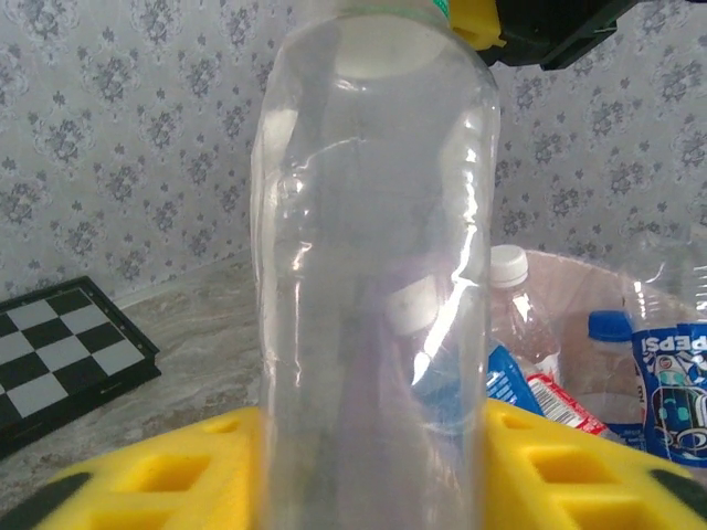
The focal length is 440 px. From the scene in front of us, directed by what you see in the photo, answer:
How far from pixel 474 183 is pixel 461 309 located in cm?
2.5

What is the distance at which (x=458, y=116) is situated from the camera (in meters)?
0.084

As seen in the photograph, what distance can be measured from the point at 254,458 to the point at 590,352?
0.318 m

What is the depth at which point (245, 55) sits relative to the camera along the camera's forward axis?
61.4 centimetres

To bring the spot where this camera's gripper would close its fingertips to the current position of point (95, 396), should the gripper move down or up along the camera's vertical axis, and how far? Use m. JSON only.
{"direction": "down", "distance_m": 0.104}

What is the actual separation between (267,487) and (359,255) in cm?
4.2

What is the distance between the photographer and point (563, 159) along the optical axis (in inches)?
25.17

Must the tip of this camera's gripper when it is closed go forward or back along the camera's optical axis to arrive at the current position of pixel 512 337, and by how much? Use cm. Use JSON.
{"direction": "forward", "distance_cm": 20.7}

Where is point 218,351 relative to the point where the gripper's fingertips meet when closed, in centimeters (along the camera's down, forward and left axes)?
(7.9, 48.1, 18.8)

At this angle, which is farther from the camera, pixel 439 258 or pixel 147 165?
pixel 147 165

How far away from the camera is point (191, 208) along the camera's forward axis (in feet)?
2.190

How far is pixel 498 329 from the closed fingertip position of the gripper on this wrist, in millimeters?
230

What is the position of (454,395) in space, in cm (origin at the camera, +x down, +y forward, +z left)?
(2.3, 7.5, -1.7)

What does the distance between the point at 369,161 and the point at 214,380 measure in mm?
517

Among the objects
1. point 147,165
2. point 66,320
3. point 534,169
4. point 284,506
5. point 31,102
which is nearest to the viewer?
point 284,506

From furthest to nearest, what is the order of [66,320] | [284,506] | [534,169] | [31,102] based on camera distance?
[534,169] → [66,320] → [31,102] → [284,506]

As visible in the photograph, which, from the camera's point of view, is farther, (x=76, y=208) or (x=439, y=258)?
(x=76, y=208)

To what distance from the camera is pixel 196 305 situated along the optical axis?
63.8 centimetres

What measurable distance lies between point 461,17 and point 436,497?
5.99 inches

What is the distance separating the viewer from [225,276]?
70.8cm

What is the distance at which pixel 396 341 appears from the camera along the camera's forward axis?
2.88 inches

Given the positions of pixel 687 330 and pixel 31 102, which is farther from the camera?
pixel 31 102

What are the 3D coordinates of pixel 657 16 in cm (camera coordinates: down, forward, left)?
(-29.1, 50.0, -34.8)

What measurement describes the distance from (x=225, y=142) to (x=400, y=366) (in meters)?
0.654

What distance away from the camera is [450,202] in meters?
0.080

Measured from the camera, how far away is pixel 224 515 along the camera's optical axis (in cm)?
6.3

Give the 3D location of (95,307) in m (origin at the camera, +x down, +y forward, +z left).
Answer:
(0.052, 0.537, 0.329)
